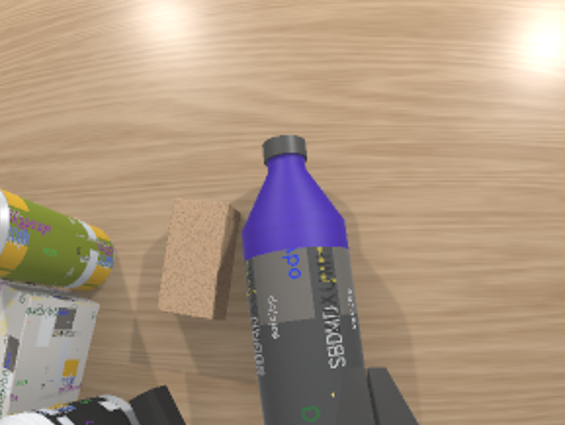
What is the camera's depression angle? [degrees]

about 73°

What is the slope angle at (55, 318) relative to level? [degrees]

about 90°

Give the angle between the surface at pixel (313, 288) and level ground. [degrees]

about 20°

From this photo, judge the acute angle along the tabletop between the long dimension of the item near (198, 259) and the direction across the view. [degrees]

about 82°

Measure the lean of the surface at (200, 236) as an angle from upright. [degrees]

about 90°

